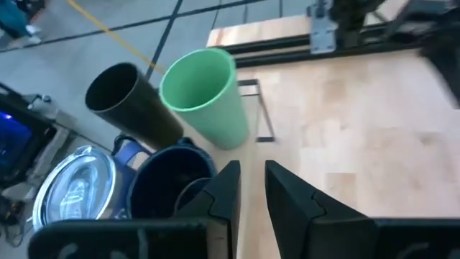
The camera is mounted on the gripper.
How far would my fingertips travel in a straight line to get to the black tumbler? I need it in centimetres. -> I'd put it at 20.7 cm.
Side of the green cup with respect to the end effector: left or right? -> For the green cup, it's left.
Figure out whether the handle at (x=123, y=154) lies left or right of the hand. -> Left for the handle at (x=123, y=154).
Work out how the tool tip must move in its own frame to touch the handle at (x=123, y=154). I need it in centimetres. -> It's 13.7 cm left, 6.2 cm down and 14.9 cm forward in the gripper's frame.
